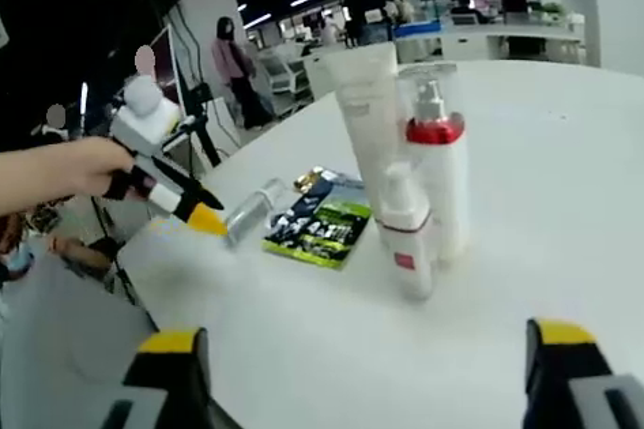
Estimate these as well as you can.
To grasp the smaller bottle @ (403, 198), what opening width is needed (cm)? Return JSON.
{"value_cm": 3.0}
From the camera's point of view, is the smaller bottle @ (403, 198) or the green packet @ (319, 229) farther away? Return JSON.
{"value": "green packet"}
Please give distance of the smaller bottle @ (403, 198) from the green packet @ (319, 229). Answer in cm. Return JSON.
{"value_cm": 17.4}
